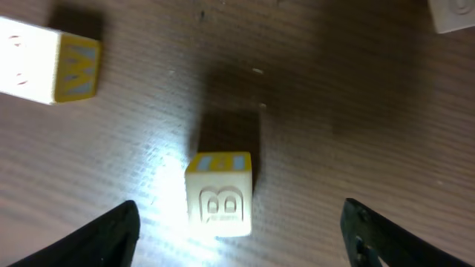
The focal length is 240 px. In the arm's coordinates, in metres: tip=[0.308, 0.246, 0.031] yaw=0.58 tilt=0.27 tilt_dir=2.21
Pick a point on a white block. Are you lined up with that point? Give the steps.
White block: pixel (218, 175)
Where the gripper would land: (235, 208)
Error right in the image ≈ -0.007 m
Error up in the image ≈ 0.014 m
Image right, in the arm's axes = (cos(yaw), sin(yaw)) = (cos(0.58), sin(0.58)) = (0.836, 0.548)
Image up, in the arm's axes = (-sin(yaw), cos(yaw)) = (-0.548, 0.836)
Move = error right × image right + error up × image up = -0.007 × (0.836, 0.548) + 0.014 × (-0.548, 0.836) = (-0.014, 0.008) m
Goal = tip + move = (0.308, 0.246) + (-0.014, 0.008) = (0.294, 0.254) m
Length of the move = √((-0.014)² + 0.008²) = 0.016 m
Lined up (within 0.02 m)? 0.016 < 0.02, so yes
